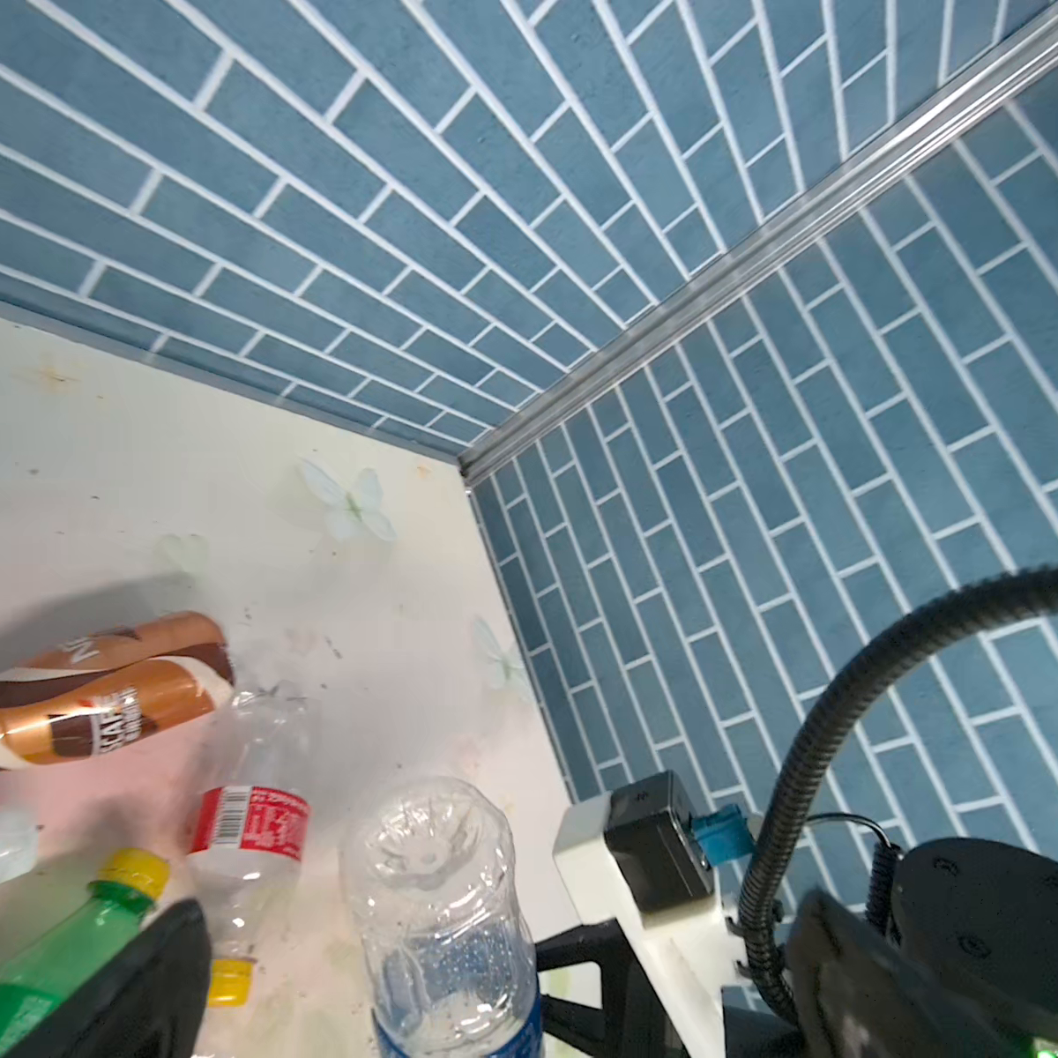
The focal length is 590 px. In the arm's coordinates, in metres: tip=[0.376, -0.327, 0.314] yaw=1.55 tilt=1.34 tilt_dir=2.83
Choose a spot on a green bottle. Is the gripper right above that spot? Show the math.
Green bottle: pixel (75, 949)
Going straight down, the gripper lands: left of the image
Gap right in the image ≈ 0.029 m
Gap up in the image ≈ 0.037 m
Image right, in the arm's axes = (cos(yaw), sin(yaw)) = (cos(1.55), sin(1.55)) = (0.021, 1.000)
Image up, in the arm's axes = (-sin(yaw), cos(yaw)) = (-1.000, 0.021)
Move = gap right × image right + gap up × image up = 0.029 × (0.021, 1.000) + 0.037 × (-1.000, 0.021) = (-0.036, 0.030) m
New position = tip + move = (0.376, -0.327) + (-0.036, 0.030) = (0.340, -0.297) m
Distance to move = √((-0.036)² + 0.030²) = 0.047 m
Lined up (within 0.02 m)? 0.047 ≥ 0.02, so no
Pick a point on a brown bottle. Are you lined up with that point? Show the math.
Brown bottle: pixel (116, 685)
Going straight down, the gripper lands: left of the image
Gap right in the image ≈ -0.002 m
Gap up in the image ≈ 0.141 m
Image right, in the arm's axes = (cos(yaw), sin(yaw)) = (cos(1.55), sin(1.55)) = (0.021, 1.000)
Image up, in the arm's axes = (-sin(yaw), cos(yaw)) = (-1.000, 0.021)
Move = gap right × image right + gap up × image up = -0.002 × (0.021, 1.000) + 0.141 × (-1.000, 0.021) = (-0.141, 0.001) m
New position = tip + move = (0.376, -0.327) + (-0.141, 0.001) = (0.235, -0.326) m
Distance to move = √((-0.141)² + 0.001²) = 0.141 m
Lined up (within 0.02 m)? 0.141 ≥ 0.02, so no
